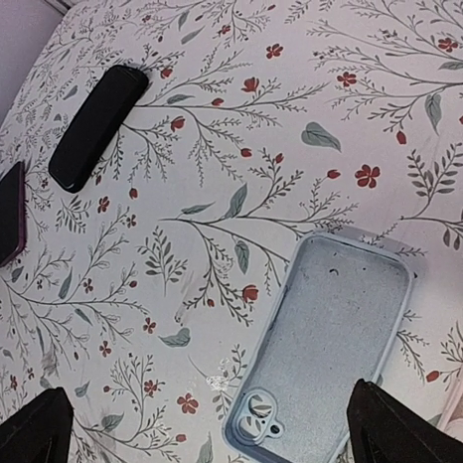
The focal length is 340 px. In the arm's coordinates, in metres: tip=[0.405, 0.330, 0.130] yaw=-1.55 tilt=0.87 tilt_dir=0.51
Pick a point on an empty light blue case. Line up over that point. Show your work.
Empty light blue case: at (326, 349)
Going straight down, the gripper lands at: (304, 369)
Offset right in the picture ≈ 0.015 m
Offset up in the picture ≈ 0.012 m
Picture right, in the arm's axes = (cos(yaw), sin(yaw)) = (cos(-1.55), sin(-1.55)) = (0.021, -1.000)
Picture up, in the arm's axes = (-sin(yaw), cos(yaw)) = (1.000, 0.021)
Move = offset right × picture right + offset up × picture up = 0.015 × (0.021, -1.000) + 0.012 × (1.000, 0.021) = (0.012, -0.015) m
Goal = tip + move = (0.405, 0.330) + (0.012, -0.015) = (0.417, 0.315) m
Distance to move = √(0.012² + (-0.015)²) = 0.019 m
Lined up before the move (within 0.02 m)? 0.019 < 0.02, so yes
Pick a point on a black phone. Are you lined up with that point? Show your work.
Black phone: at (97, 127)
Going straight down, the gripper lands at: (304, 369)
Offset right in the picture ≈ -0.184 m
Offset up in the picture ≈ 0.235 m
Picture right, in the arm's axes = (cos(yaw), sin(yaw)) = (cos(-1.55), sin(-1.55)) = (0.021, -1.000)
Picture up, in the arm's axes = (-sin(yaw), cos(yaw)) = (1.000, 0.021)
Move = offset right × picture right + offset up × picture up = -0.184 × (0.021, -1.000) + 0.235 × (1.000, 0.021) = (0.231, 0.189) m
Goal = tip + move = (0.405, 0.330) + (0.231, 0.189) = (0.636, 0.519) m
Distance to move = √(0.231² + 0.189²) = 0.298 m
Lined up (within 0.02 m)? 0.298 ≥ 0.02, so no
